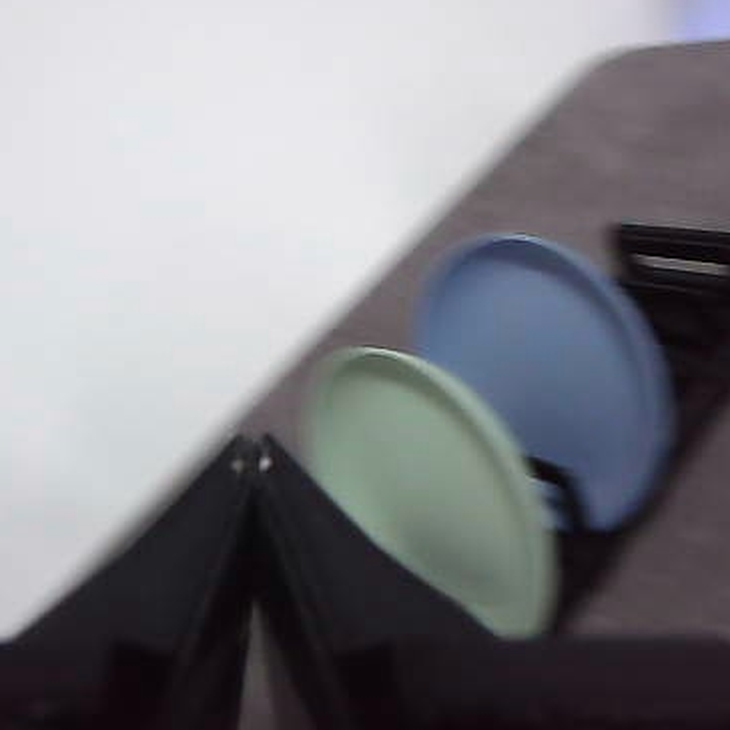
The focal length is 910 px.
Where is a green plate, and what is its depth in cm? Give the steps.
Position in the image: (438, 492)
Edge pixels: (320, 363), (554, 597)
Apparent size = √((554 − 320)² + (597 − 363)²) = 331 px
Real size ≈ 19.5 cm
Depth = focal length × real size / apparent size = 910 × 19.5 / 331 = 53.6 cm
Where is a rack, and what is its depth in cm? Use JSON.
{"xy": [698, 291], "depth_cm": 66.2}
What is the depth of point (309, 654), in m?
0.08
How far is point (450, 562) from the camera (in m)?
0.56
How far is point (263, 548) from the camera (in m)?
0.11
